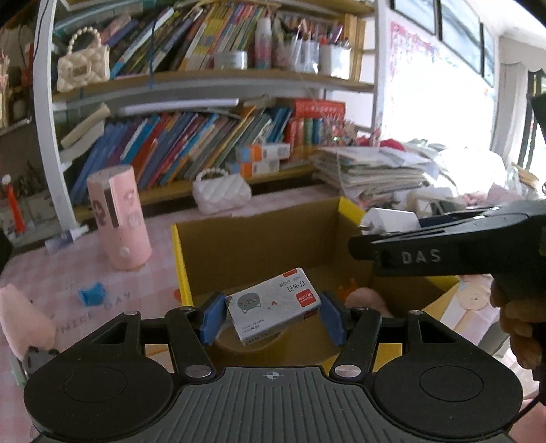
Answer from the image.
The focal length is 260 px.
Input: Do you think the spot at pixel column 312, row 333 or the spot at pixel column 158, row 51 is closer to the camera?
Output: The spot at pixel column 312, row 333.
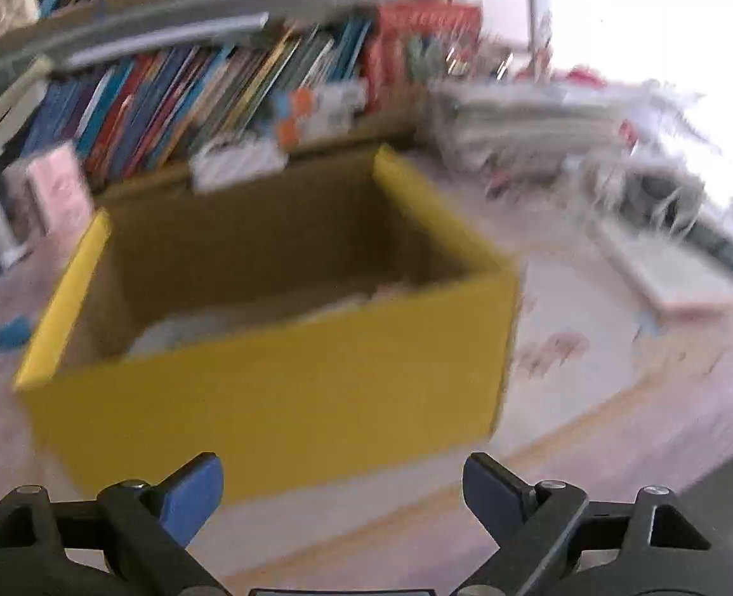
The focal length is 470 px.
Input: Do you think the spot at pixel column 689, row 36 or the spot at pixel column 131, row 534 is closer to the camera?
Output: The spot at pixel column 131, row 534.
